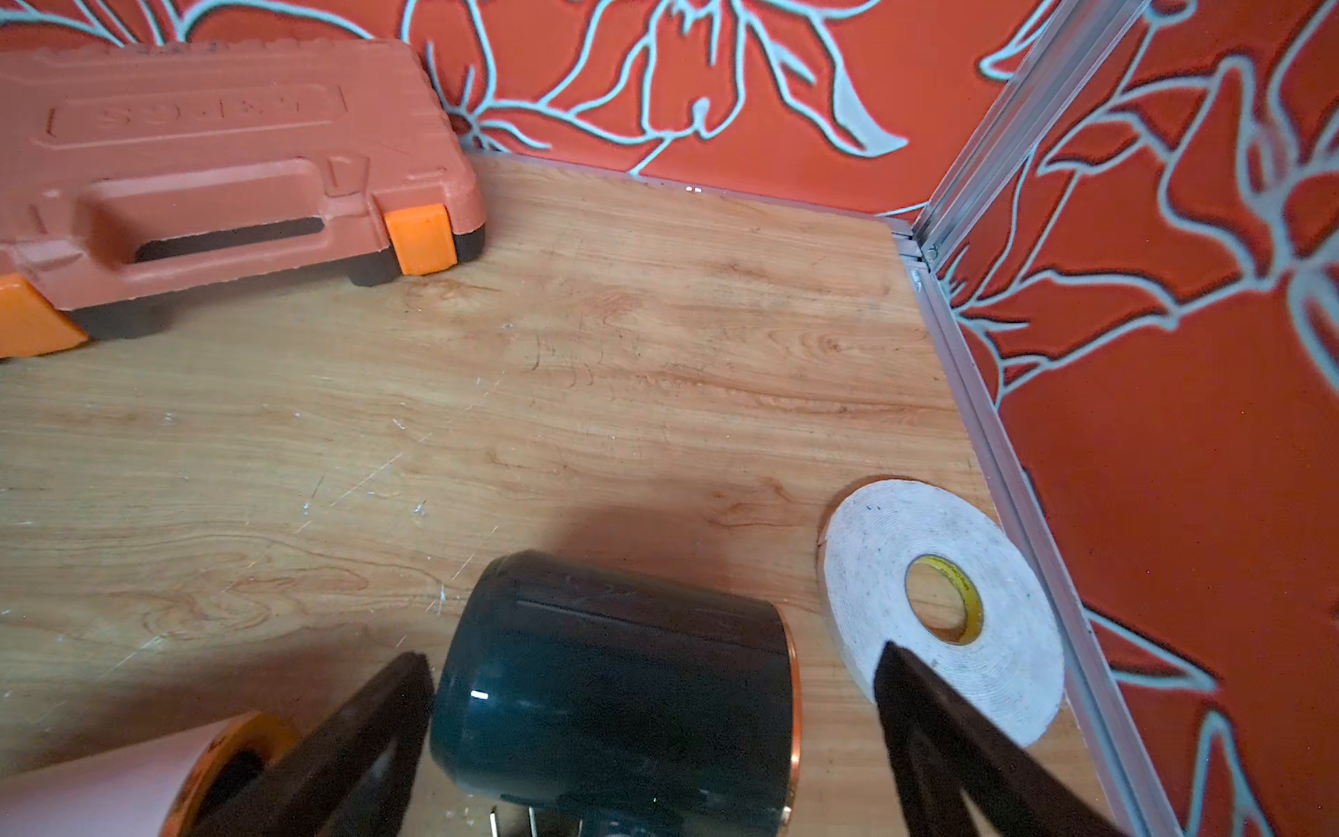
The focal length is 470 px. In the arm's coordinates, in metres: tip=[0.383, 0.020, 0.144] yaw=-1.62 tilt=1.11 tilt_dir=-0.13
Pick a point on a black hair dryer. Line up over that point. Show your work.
Black hair dryer: pixel (615, 687)
Where the gripper would land: (627, 708)
Offset right in the picture ≈ -0.004 m
Offset up in the picture ≈ 0.005 m
Picture right, in the arm's axes = (cos(yaw), sin(yaw)) = (cos(-1.62), sin(-1.62)) = (-0.049, -0.999)
Picture up, in the arm's axes = (-sin(yaw), cos(yaw)) = (0.999, -0.049)
Move = offset right × picture right + offset up × picture up = -0.004 × (-0.049, -0.999) + 0.005 × (0.999, -0.049) = (0.005, 0.004) m
New position = tip + move = (0.383, 0.020) + (0.005, 0.004) = (0.388, 0.024) m
Distance to move = √(0.005² + 0.004²) = 0.006 m
Lined up to begin with (within 0.02 m)? 0.006 < 0.02, so yes
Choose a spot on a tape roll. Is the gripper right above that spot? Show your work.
Tape roll: pixel (933, 602)
Where the gripper would land: (627, 708)
Offset right in the picture ≈ 0.169 m
Offset up in the picture ≈ 0.056 m
Picture right, in the arm's axes = (cos(yaw), sin(yaw)) = (cos(-1.62), sin(-1.62)) = (-0.049, -0.999)
Picture up, in the arm's axes = (-sin(yaw), cos(yaw)) = (0.999, -0.049)
Move = offset right × picture right + offset up × picture up = 0.169 × (-0.049, -0.999) + 0.056 × (0.999, -0.049) = (0.048, -0.172) m
New position = tip + move = (0.383, 0.020) + (0.048, -0.172) = (0.431, -0.152) m
Distance to move = √(0.048² + (-0.172)²) = 0.179 m
Lined up (within 0.02 m)? 0.179 ≥ 0.02, so no
